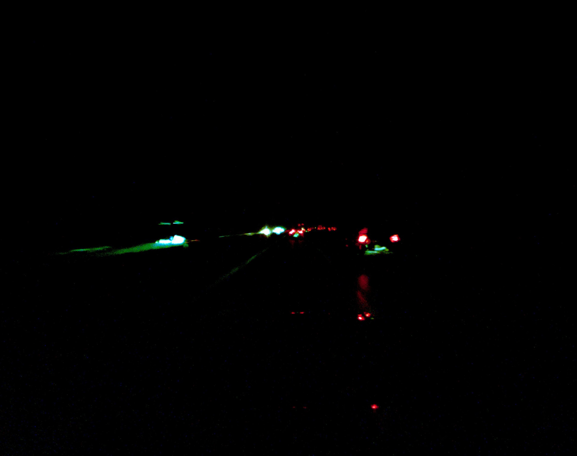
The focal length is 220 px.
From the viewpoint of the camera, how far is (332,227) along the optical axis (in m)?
72.4

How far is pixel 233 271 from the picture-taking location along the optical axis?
794 centimetres

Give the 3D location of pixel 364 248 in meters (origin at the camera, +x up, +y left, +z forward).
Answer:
(-0.85, -2.81, 8.45)

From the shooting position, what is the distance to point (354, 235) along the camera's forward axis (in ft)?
35.1

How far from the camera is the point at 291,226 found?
28.8 m

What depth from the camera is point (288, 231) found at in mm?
28904

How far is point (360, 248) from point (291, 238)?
67.6ft

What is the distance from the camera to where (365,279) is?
6.46 m

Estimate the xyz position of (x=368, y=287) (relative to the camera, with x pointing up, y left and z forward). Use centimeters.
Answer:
(-159, -201, 572)

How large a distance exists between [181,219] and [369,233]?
98.9 feet

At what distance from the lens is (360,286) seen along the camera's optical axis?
5835 millimetres

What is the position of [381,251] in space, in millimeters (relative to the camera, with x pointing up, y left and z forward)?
(-925, -3346, 8142)

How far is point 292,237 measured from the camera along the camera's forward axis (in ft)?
94.9

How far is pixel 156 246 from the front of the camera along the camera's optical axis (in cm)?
822
